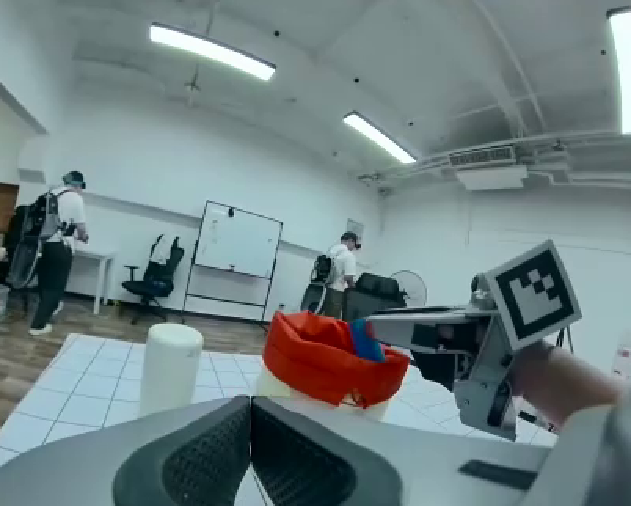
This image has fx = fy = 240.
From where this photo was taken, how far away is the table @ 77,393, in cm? 20.3
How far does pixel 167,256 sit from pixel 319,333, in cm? 296.3
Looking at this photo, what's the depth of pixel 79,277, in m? 2.045
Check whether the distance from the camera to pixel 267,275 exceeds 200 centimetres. Yes
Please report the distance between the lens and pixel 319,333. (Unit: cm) 38.0
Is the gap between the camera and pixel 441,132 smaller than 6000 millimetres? Yes
